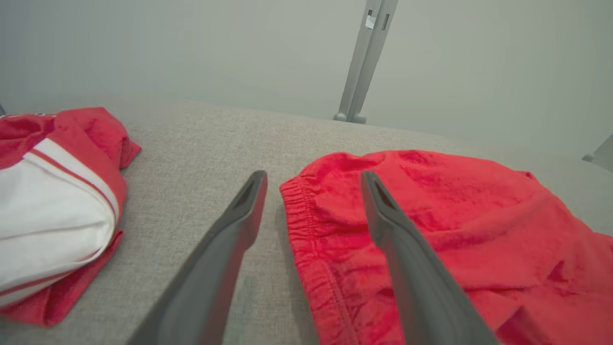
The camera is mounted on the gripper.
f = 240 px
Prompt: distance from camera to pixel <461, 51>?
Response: About 59.6 cm

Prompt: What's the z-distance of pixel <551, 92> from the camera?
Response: About 66.8 cm

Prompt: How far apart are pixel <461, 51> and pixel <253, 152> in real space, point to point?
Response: About 64.0 cm

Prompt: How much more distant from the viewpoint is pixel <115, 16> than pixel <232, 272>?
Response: About 43.3 cm

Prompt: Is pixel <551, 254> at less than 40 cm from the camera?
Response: Yes

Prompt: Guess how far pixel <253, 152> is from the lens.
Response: About 25.1 cm

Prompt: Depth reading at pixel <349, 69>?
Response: About 60.8 cm

